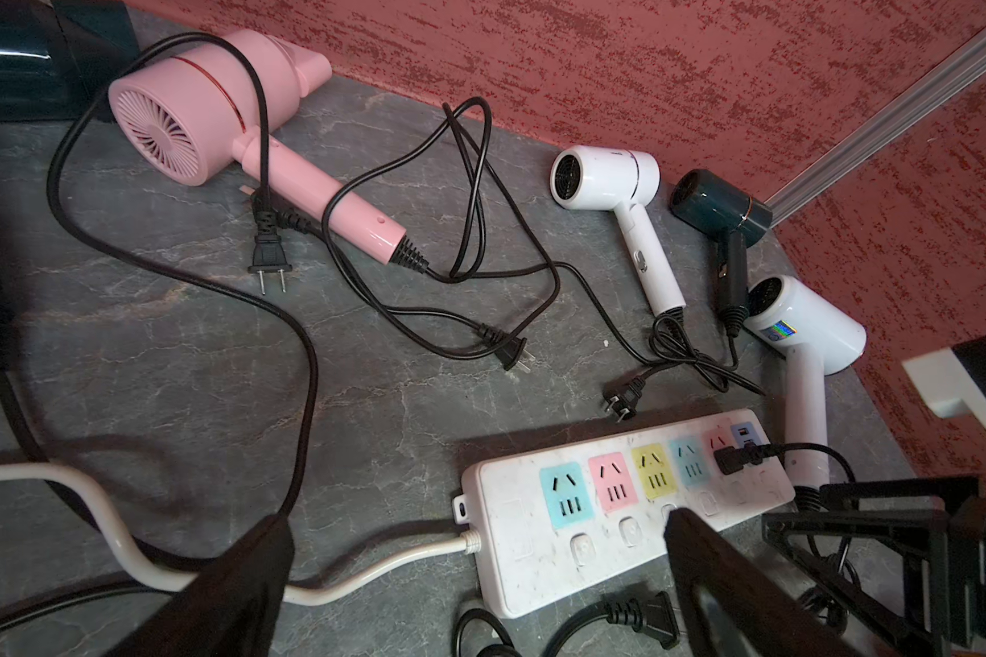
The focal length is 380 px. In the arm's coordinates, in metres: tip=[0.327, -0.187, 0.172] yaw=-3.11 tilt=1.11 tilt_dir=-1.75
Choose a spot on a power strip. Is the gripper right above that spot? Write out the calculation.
Power strip: pixel (567, 511)
Where the gripper would land: (373, 562)
Offset right in the image ~ 0.117 m
Offset up in the image ~ 0.028 m
Image right, in the arm's axes = (cos(yaw), sin(yaw)) = (cos(-3.11), sin(-3.11)) = (-1.000, -0.032)
Image up, in the arm's axes = (-sin(yaw), cos(yaw)) = (0.032, -1.000)
Move = offset right * image right + offset up * image up = 0.117 * (-1.000, -0.032) + 0.028 * (0.032, -1.000) = (-0.116, -0.032) m
New position = tip + move = (0.327, -0.187) + (-0.116, -0.032) = (0.211, -0.219) m
Length of the move = sqrt((-0.116)**2 + (-0.032)**2) = 0.120 m
Lined up (within 0.02 m)? 0.120 >= 0.02, so no
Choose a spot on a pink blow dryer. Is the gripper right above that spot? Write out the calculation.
Pink blow dryer: pixel (184, 106)
Where the gripper would land: (373, 562)
Offset right in the image ~ -0.163 m
Offset up in the image ~ 0.226 m
Image right, in the arm's axes = (cos(yaw), sin(yaw)) = (cos(-3.11), sin(-3.11)) = (-1.000, -0.032)
Image up, in the arm's axes = (-sin(yaw), cos(yaw)) = (0.032, -1.000)
Move = offset right * image right + offset up * image up = -0.163 * (-1.000, -0.032) + 0.226 * (0.032, -1.000) = (0.170, -0.221) m
New position = tip + move = (0.327, -0.187) + (0.170, -0.221) = (0.497, -0.408) m
Length of the move = sqrt(0.170**2 + (-0.221)**2) = 0.279 m
Lined up (within 0.02 m)? 0.279 >= 0.02, so no
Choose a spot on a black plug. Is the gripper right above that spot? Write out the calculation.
Black plug: pixel (620, 397)
Where the gripper would land: (373, 562)
Offset right in the image ~ 0.193 m
Offset up in the image ~ 0.118 m
Image right, in the arm's axes = (cos(yaw), sin(yaw)) = (cos(-3.11), sin(-3.11)) = (-1.000, -0.032)
Image up, in the arm's axes = (-sin(yaw), cos(yaw)) = (0.032, -1.000)
Move = offset right * image right + offset up * image up = 0.193 * (-1.000, -0.032) + 0.118 * (0.032, -1.000) = (-0.189, -0.124) m
New position = tip + move = (0.327, -0.187) + (-0.189, -0.124) = (0.138, -0.311) m
Length of the move = sqrt((-0.189)**2 + (-0.124)**2) = 0.226 m
Lined up (within 0.02 m)? 0.226 >= 0.02, so no
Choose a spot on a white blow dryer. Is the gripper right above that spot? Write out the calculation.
White blow dryer: pixel (601, 179)
Where the gripper would land: (373, 562)
Offset right in the image ~ 0.188 m
Offset up in the image ~ 0.338 m
Image right, in the arm's axes = (cos(yaw), sin(yaw)) = (cos(-3.11), sin(-3.11)) = (-1.000, -0.032)
Image up, in the arm's axes = (-sin(yaw), cos(yaw)) = (0.032, -1.000)
Move = offset right * image right + offset up * image up = 0.188 * (-1.000, -0.032) + 0.338 * (0.032, -1.000) = (-0.177, -0.344) m
New position = tip + move = (0.327, -0.187) + (-0.177, -0.344) = (0.150, -0.531) m
Length of the move = sqrt((-0.177)**2 + (-0.344)**2) = 0.387 m
Lined up (within 0.02 m)? 0.387 >= 0.02, so no
